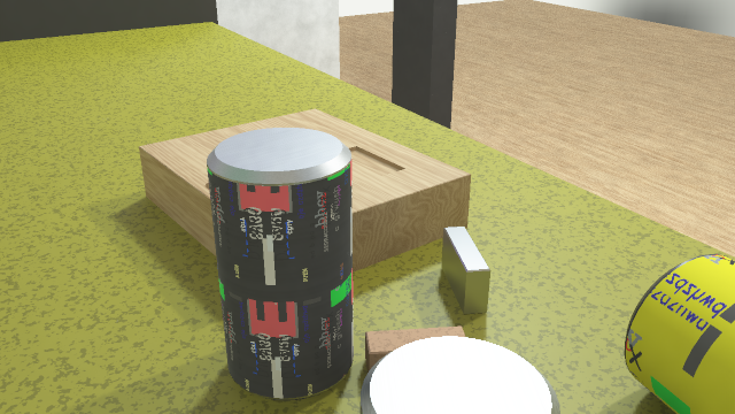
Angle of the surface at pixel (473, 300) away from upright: 0 degrees
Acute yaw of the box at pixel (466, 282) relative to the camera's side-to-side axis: 82 degrees
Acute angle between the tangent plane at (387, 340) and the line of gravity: 90 degrees
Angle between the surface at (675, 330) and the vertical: 29 degrees
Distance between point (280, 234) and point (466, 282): 14.3 cm
